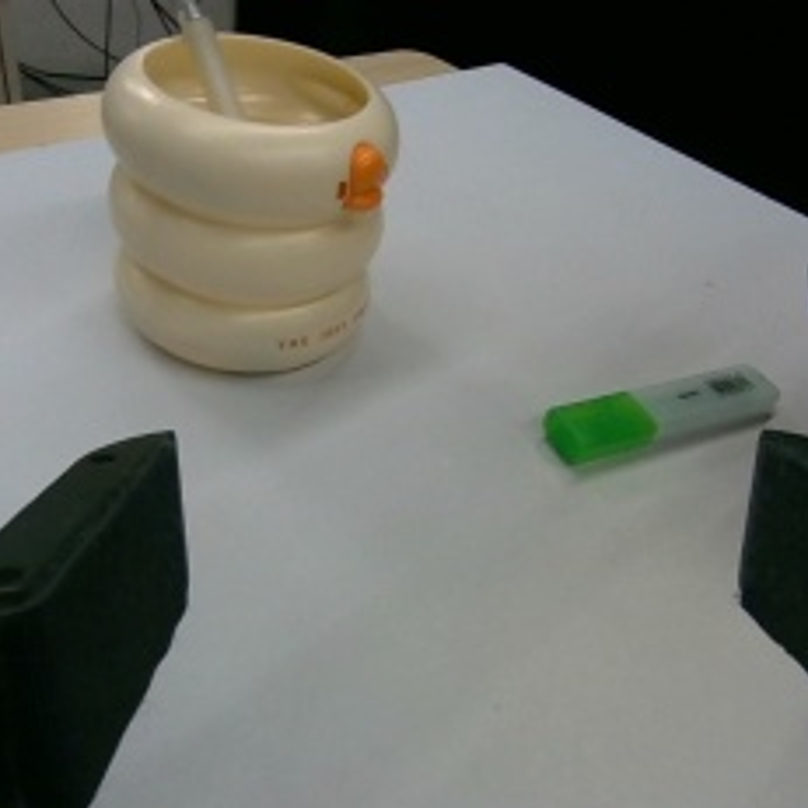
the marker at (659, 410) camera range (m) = 0.31
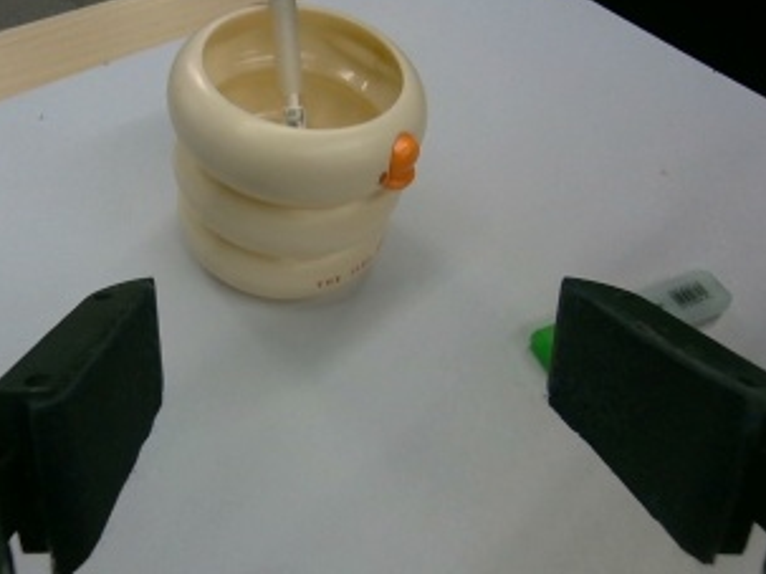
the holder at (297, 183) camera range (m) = 0.19
